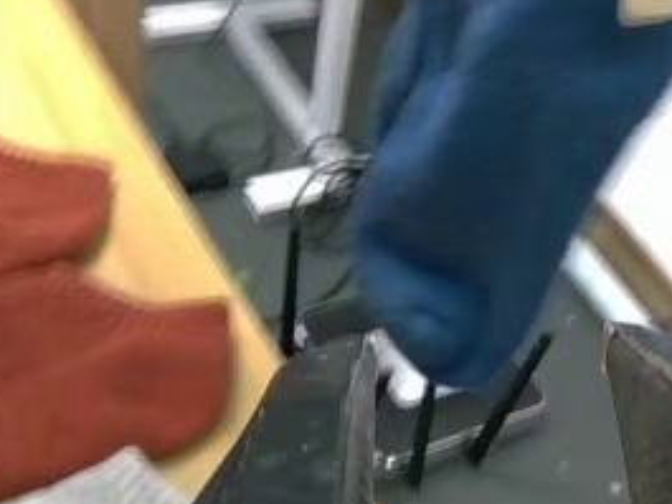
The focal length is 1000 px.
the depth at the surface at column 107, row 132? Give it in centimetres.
That's 43.9cm.

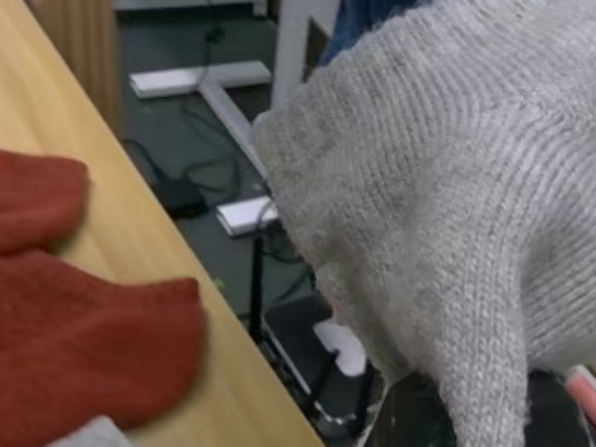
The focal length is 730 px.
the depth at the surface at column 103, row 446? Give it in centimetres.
That's 24.8cm.

